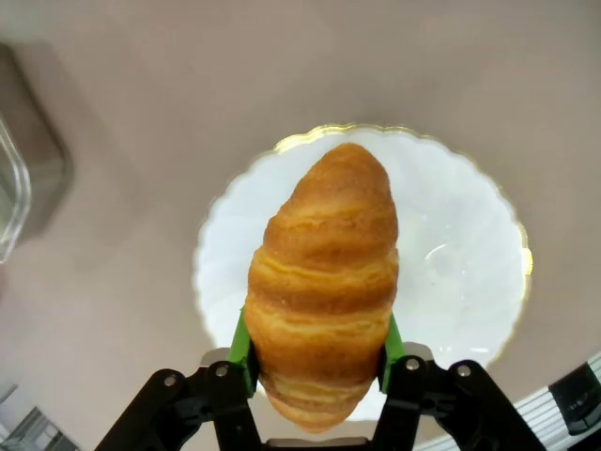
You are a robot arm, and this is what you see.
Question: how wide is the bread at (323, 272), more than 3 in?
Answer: no

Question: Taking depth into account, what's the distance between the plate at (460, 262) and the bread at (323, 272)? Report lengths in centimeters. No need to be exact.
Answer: about 12 cm

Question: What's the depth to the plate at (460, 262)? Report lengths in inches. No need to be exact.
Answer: about 7 in

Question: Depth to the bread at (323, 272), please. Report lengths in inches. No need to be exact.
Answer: about 4 in

